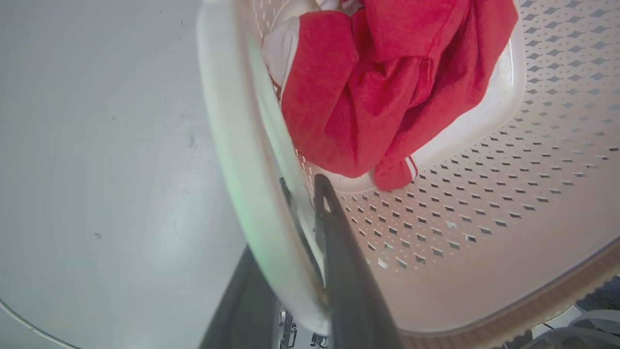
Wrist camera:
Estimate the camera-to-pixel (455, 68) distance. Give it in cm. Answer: About 20.0 centimetres.
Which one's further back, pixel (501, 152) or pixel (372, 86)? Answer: That's pixel (501, 152).
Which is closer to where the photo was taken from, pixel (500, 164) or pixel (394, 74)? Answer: That would be pixel (394, 74).
